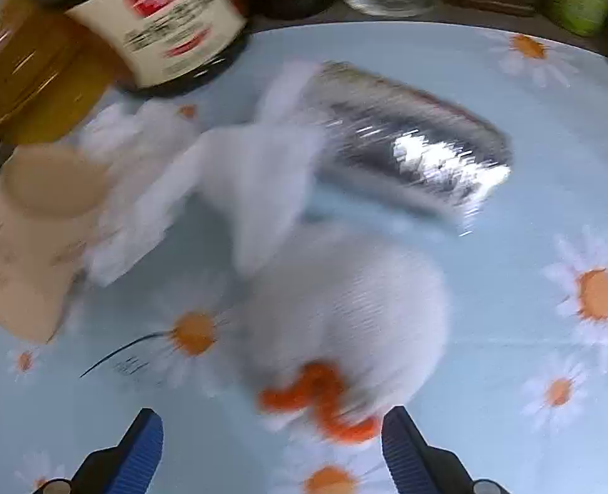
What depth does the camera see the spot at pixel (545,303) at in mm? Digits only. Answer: 152
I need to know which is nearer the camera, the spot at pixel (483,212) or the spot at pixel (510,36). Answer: spot at pixel (483,212)
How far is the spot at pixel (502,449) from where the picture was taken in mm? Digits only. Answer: 138
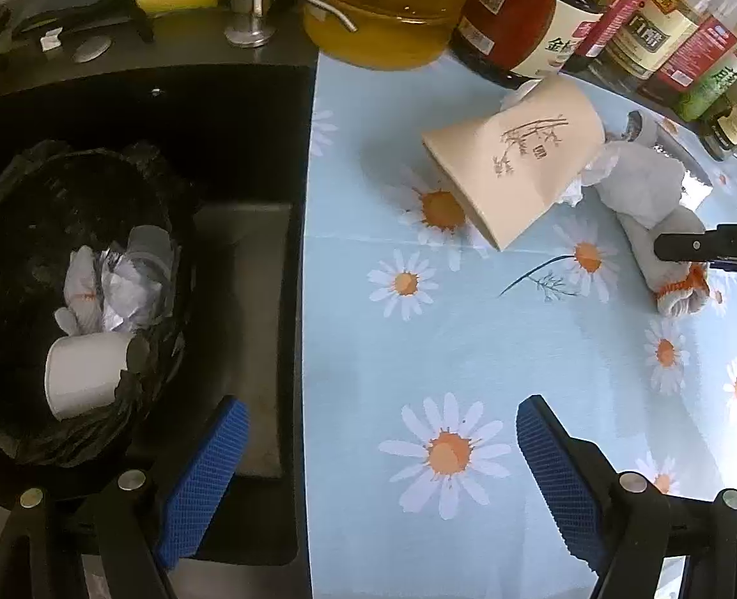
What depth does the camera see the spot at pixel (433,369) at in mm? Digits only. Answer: 194
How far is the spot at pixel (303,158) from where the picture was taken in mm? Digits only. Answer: 217
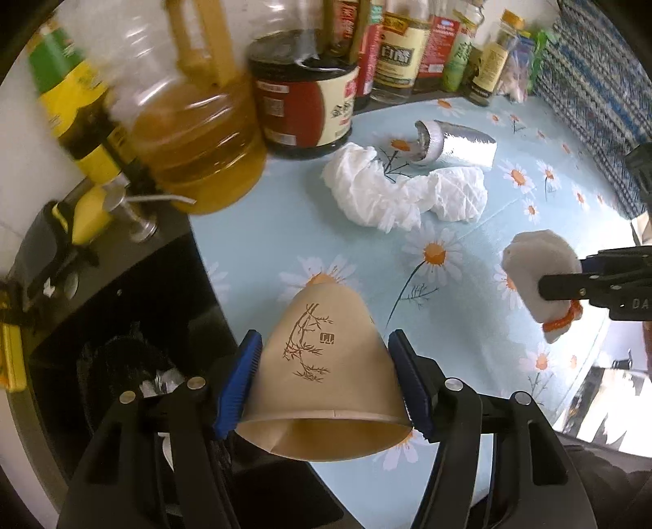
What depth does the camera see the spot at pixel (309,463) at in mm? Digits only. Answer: 152
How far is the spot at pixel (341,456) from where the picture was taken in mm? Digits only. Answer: 101
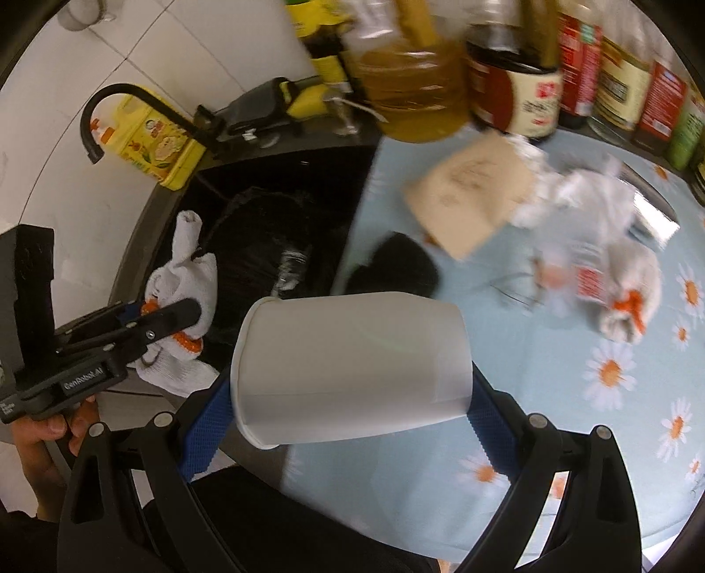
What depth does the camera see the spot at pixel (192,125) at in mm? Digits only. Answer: 349
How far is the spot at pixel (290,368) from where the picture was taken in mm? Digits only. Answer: 92
